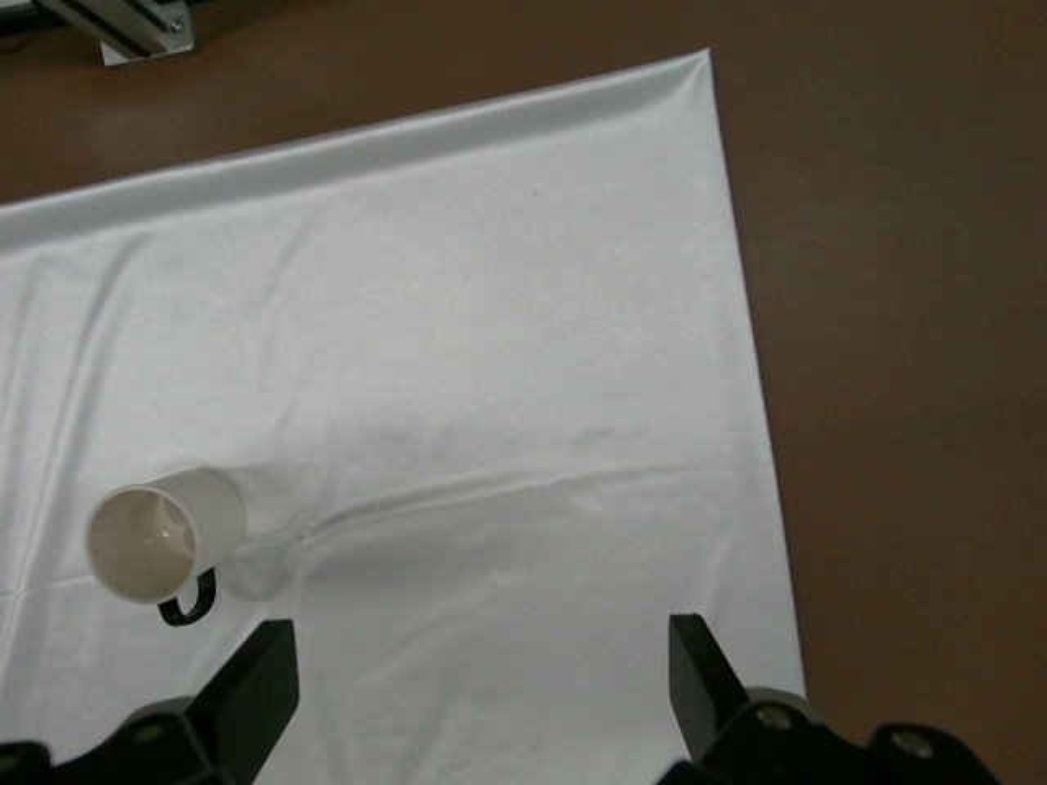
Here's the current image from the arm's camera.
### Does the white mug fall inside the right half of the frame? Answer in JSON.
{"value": "no"}

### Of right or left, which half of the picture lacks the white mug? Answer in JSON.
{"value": "right"}

